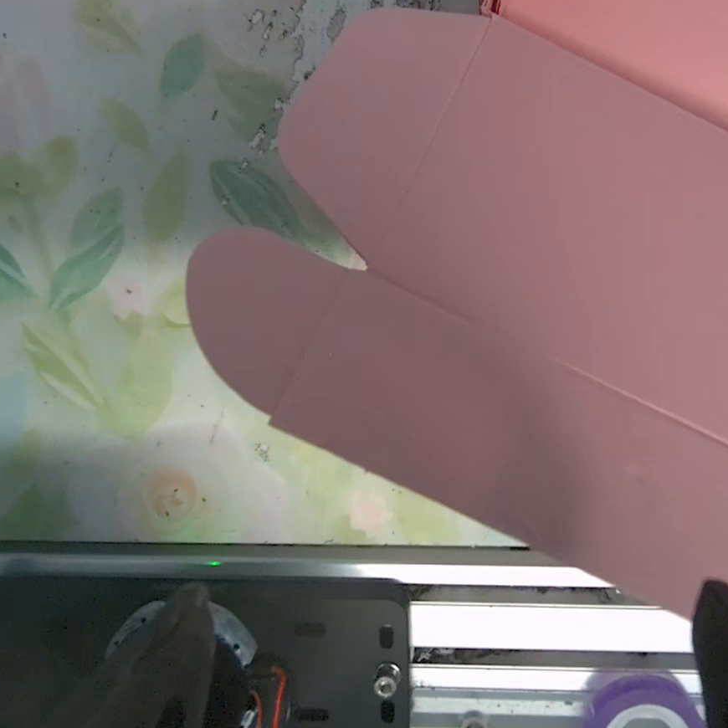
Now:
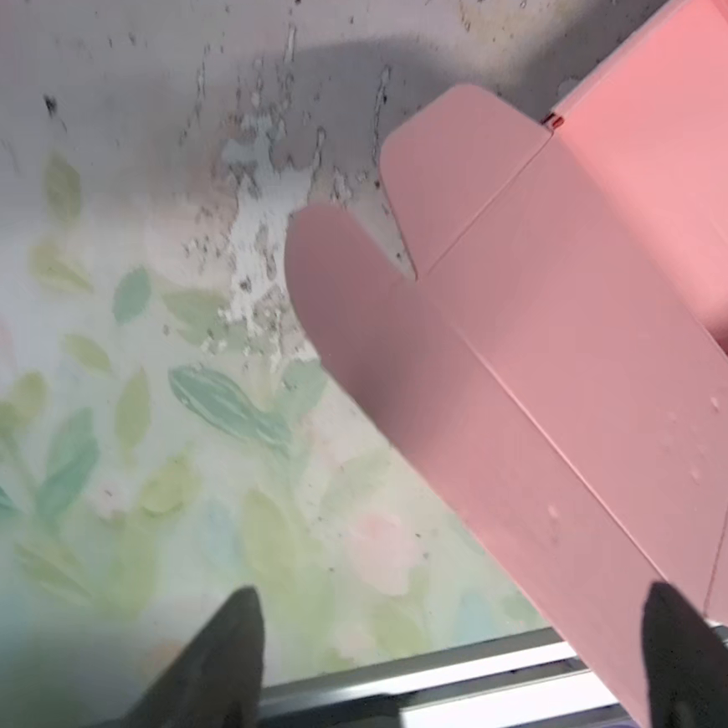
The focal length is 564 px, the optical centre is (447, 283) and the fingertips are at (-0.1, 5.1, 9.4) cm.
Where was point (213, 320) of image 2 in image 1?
[268, 112]
